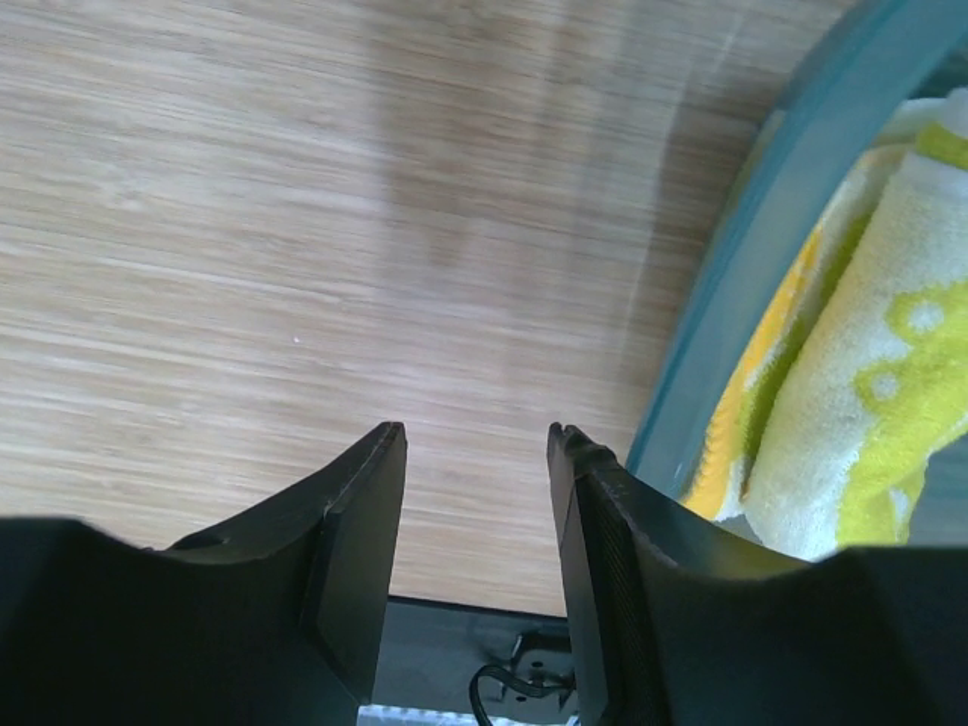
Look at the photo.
- How far must the jaws travel forward to reach the level of the towel near column 871, row 397 (mm)?
- Roughly 8 millimeters.
- How far is the towel near column 871, row 397 displaced sideways from the gripper fingers (mm)?
- Best guess: 102 millimeters to the right.
